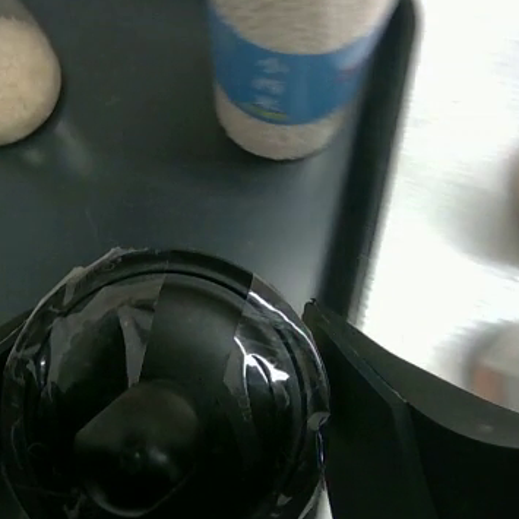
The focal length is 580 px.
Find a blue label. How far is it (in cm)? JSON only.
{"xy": [282, 88], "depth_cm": 19.2}
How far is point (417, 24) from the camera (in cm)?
24.5
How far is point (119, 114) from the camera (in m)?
0.269
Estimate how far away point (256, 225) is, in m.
0.253
